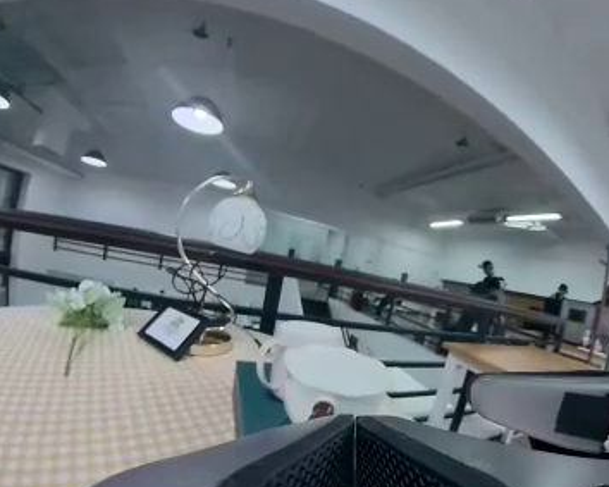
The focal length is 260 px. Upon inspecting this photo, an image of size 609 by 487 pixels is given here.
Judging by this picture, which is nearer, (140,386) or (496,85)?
(140,386)

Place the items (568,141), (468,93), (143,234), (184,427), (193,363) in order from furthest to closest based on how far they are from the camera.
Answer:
(568,141) > (468,93) > (143,234) > (193,363) > (184,427)

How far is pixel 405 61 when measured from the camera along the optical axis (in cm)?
124.0

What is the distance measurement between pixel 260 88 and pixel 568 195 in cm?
374.5

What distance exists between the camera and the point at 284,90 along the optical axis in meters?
3.319

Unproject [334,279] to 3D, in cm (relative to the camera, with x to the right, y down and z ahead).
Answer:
(11.9, 14.4, 103.8)

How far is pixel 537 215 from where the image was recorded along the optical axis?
3.967m

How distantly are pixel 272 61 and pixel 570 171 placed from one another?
3.192 metres

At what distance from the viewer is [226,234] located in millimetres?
567

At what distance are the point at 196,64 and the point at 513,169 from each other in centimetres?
466.6

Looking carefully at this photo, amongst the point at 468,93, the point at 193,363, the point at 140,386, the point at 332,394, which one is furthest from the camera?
the point at 468,93

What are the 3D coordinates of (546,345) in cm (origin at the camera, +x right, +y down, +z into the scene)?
(228.1, 89.9, 171.6)

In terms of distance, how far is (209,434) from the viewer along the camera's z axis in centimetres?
28.4

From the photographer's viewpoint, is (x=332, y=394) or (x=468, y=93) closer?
(x=332, y=394)

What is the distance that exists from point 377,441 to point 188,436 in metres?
0.312

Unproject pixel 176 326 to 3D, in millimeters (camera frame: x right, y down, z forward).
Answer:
(-290, 174, 549)

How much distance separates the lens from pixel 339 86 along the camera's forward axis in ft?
9.893

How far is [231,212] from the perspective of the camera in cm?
57.3

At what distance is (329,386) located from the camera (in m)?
0.187

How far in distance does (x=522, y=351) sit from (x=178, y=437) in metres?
1.619

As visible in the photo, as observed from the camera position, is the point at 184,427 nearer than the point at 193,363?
Yes

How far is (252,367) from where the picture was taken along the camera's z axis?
37.6 centimetres

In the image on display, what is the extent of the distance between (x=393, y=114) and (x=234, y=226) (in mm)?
3439
